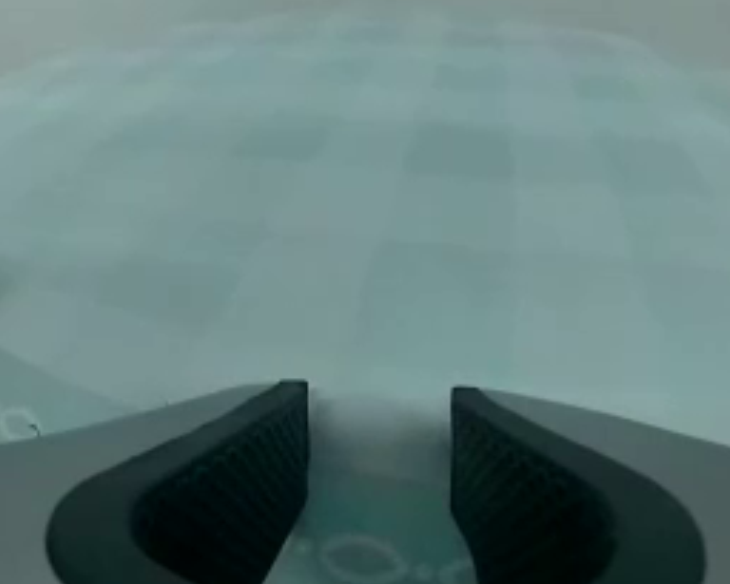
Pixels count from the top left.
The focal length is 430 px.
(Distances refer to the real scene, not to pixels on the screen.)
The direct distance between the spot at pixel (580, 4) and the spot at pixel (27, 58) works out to 129 cm.
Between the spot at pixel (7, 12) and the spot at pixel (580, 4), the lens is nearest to the spot at pixel (580, 4).
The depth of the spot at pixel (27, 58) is 83 cm.
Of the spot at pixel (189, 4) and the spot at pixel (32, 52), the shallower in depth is the spot at pixel (189, 4).
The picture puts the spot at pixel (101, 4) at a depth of 72 cm.
